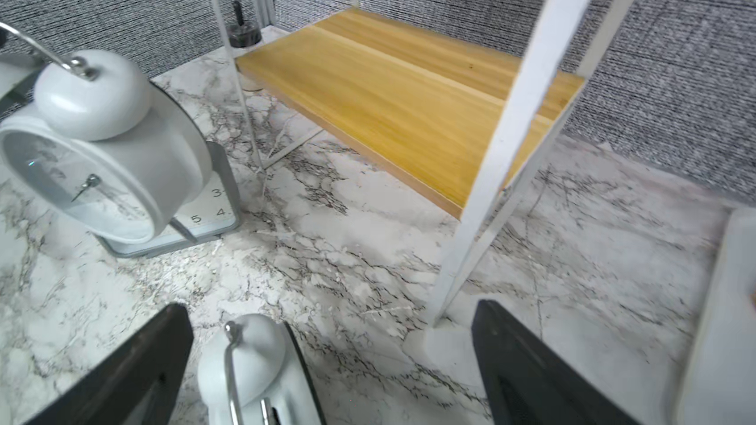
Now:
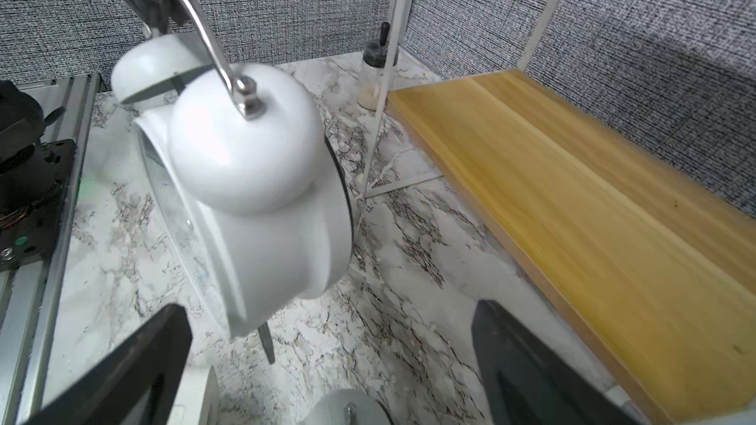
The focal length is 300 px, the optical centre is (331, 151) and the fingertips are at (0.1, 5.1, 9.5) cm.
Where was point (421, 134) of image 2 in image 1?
[271, 83]
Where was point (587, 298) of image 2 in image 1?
[410, 156]
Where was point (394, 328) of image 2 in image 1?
[311, 266]
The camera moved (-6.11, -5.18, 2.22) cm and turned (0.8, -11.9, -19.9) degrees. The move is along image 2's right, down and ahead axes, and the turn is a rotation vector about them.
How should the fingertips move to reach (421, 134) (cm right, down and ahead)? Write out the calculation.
In image 1: (271, 83)
Lens distortion: small
Corrected for the turn = (271, 83) rotated by (-0.8, 11.9, 19.9) degrees = (358, 83)
Disparity in x = 358 − 421 = -63 px
Pixels from centre = 358 − 331 = 27 px
Depth = (focal length × move right − pixels from centre × move ahead) ÷ disparity = (300 × (-6.11) − 27 × 2.22) ÷ (-63) = (-1833 − 59.94) ÷ (-63) = -1892.94 ÷ (-63) = 30.0 cm
Right of the camera = (x − centre x) × depth ÷ focal length = (421 − 331) × 30.0 ÷ 300 = 9.0 cm
Down from the camera = (y − centre y) × depth ÷ focal length = (134 − 151) × 30.0 ÷ 300 = -1.7 cm
Offset = (right, down, depth) − fingertips = (9.0, -1.7, 30.0) − (0.1, 5.1, 9.5) = (8.9, -6.8, 20.5) cm
Would the fingertips close on that exact spot? no
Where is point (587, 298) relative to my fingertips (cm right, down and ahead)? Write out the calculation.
In image 1: (410, 156)
Lens distortion: small
Corrected for the turn = (410, 156) rotated by (-0.8, 11.9, 19.9) degrees = (472, 201)
Disparity in x = 472 − 587 = -115 px
Pixels from centre = 472 − 331 = 141 px
Depth = (focal length × move right − pixels from centre × move ahead) ÷ disparity = (300 × (-6.11) − 141 × 2.22) ÷ (-115) = (-1833 − 313.02) ÷ (-115) = -2146.02 ÷ (-115) = 18.7 cm
Right of the camera ≈ 16.1 cm
Down from the camera ≈ 8.5 cm
Offset = (right, down, depth) − fingertips = (16.1, 8.5, 18.7) − (0.1, 5.1, 9.5) = (16.0, 3.4, 9.2) cm
Would the fingertips close on that exact spot? no
